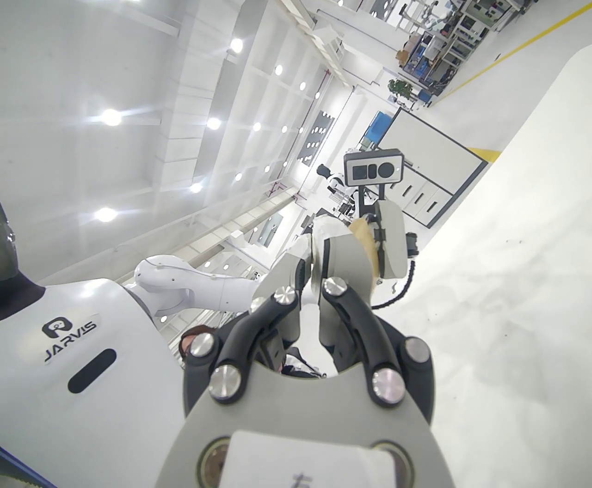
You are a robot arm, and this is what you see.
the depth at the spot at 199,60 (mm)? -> 3137 mm
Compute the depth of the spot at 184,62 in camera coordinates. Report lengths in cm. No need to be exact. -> 296 cm
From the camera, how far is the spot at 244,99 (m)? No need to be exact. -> 4.38 m
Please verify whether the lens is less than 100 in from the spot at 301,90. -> no
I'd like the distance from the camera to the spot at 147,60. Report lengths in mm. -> 2733 mm
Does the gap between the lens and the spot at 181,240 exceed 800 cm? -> no
